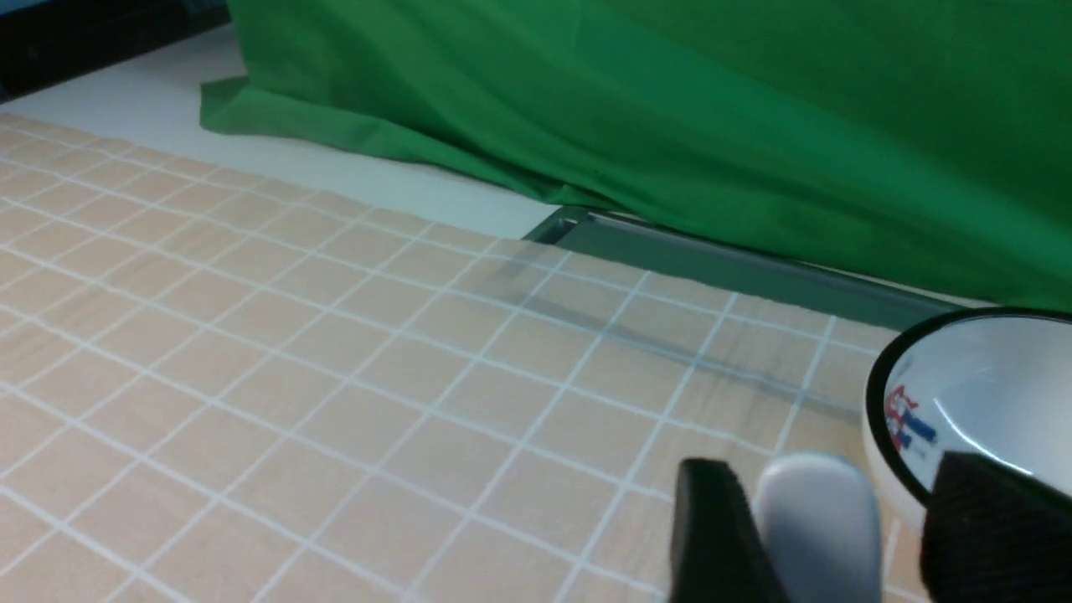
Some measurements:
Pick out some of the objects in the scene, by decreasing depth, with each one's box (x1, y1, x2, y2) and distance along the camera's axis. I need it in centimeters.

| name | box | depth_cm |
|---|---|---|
| green cloth | [202, 0, 1072, 310] | 35.7 |
| white enamel bowl | [863, 308, 1072, 531] | 27.6 |

